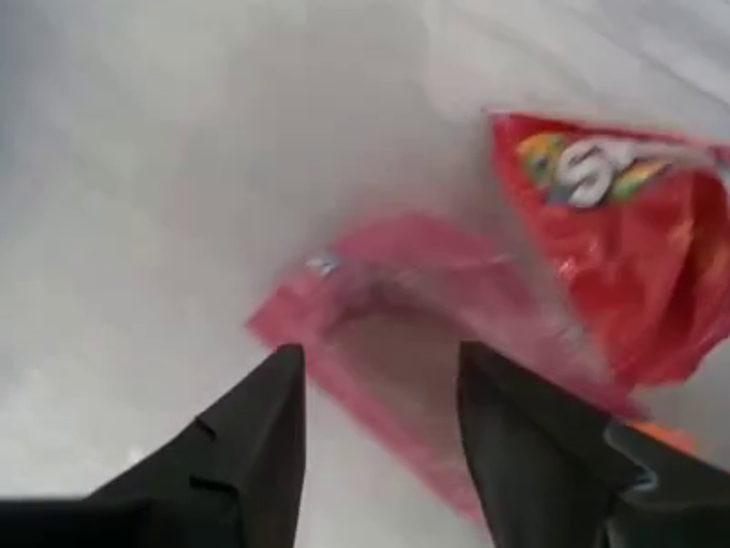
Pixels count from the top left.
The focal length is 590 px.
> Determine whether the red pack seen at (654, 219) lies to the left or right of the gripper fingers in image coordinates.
right
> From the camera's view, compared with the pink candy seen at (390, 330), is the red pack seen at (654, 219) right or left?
right
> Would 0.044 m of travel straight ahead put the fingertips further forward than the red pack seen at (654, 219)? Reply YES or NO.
YES
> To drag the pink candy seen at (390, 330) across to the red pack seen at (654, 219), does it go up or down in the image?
up
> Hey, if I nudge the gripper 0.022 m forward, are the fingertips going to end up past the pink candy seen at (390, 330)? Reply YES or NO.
NO
